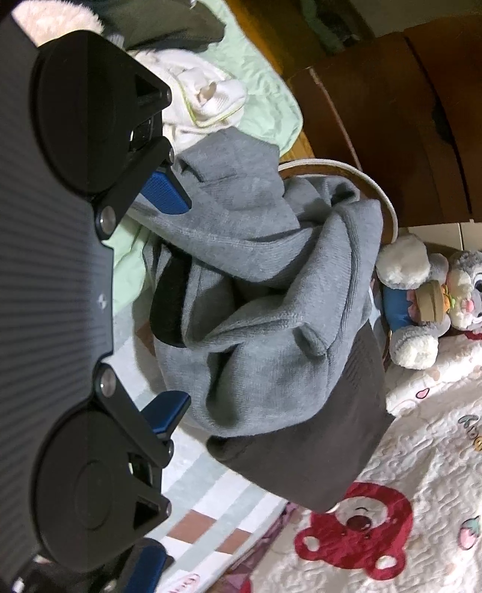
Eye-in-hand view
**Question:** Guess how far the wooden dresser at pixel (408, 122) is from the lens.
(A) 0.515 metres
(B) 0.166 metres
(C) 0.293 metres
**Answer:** C

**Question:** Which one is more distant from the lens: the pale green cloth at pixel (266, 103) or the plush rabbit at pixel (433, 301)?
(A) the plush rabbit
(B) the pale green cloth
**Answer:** A

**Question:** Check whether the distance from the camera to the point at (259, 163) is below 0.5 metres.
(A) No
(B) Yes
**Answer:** B

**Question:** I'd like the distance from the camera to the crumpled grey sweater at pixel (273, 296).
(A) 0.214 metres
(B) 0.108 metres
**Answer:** A

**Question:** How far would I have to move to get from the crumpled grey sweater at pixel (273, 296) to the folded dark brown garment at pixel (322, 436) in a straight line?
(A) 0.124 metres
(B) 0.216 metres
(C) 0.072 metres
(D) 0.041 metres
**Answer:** B

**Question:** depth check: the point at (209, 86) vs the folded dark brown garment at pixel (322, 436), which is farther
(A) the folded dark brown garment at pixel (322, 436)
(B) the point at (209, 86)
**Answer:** A

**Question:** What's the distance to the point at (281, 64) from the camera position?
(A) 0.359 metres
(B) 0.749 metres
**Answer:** A

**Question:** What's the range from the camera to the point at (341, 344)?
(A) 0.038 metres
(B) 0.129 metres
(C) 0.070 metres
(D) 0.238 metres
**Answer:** D

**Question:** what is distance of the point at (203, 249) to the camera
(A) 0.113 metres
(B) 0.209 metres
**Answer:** B

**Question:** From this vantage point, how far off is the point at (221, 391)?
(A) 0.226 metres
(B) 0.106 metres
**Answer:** A

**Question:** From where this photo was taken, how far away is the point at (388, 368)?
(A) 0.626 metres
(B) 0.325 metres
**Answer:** A

